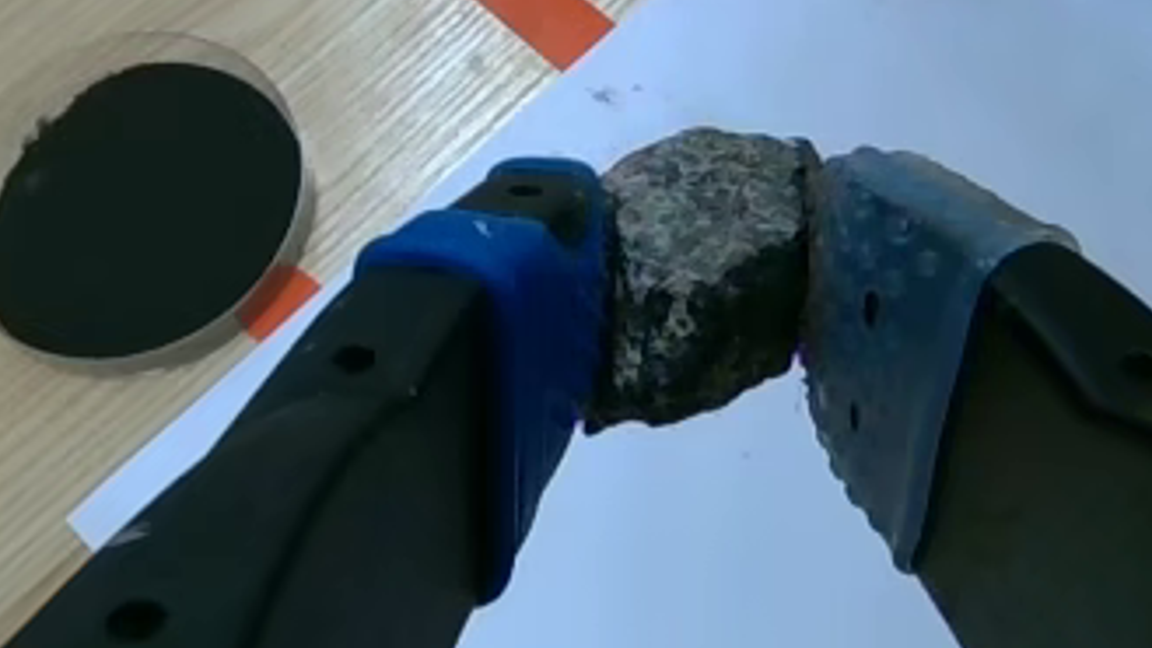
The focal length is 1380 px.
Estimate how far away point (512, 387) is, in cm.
11.4
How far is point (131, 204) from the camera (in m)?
0.338
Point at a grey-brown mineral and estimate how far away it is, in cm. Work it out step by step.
Position in the image: (709, 239)
Endpoints: (615, 276), (807, 287)
Size in the image = sqrt((807 - 615)**2 + (287 - 276)**2) = 192 px
Actual size ~ 1.9 cm
Distance from the camera = focal length * actual size / size in the image = 1380 * 1.9 / 192 = 13.7 cm
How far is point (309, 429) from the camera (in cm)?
9.2
